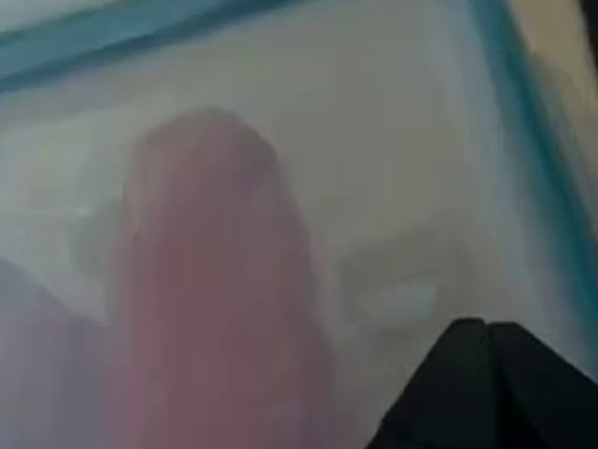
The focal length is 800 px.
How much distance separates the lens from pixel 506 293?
0.577 feet

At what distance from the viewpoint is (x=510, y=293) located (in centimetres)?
17.6

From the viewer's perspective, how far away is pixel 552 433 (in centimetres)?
7.1

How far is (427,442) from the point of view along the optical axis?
0.229ft

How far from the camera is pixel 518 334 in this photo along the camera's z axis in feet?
0.323

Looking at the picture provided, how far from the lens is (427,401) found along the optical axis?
79 mm
